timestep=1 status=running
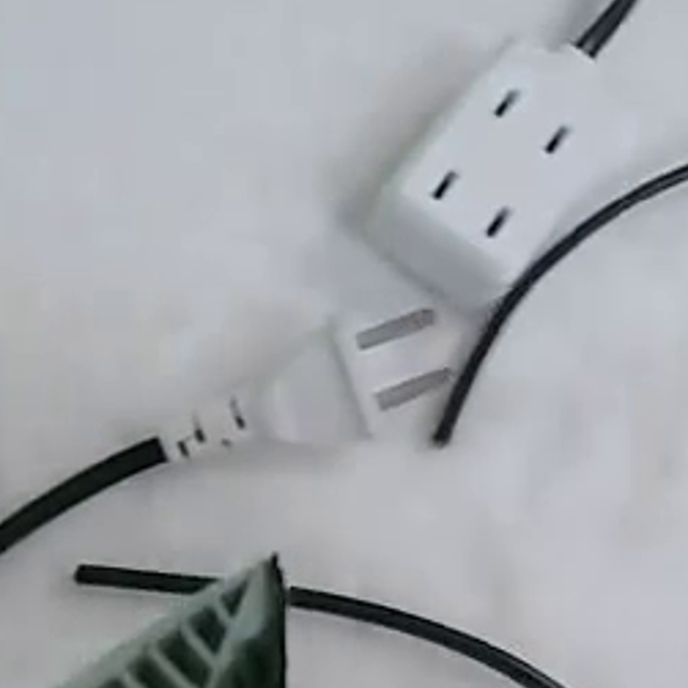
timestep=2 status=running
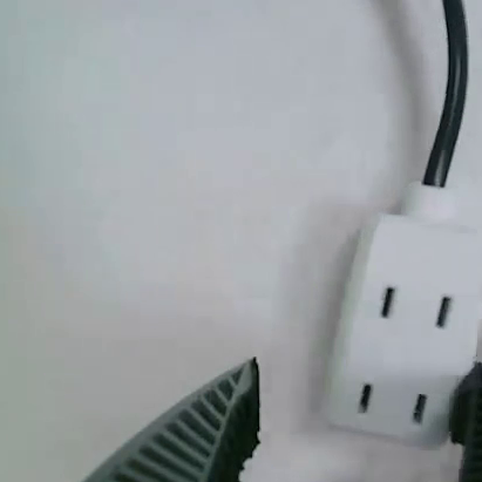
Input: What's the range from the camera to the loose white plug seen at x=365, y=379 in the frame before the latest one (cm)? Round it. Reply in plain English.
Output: The loose white plug seen at x=365, y=379 in the frame before the latest one sits about 23 centimetres away.
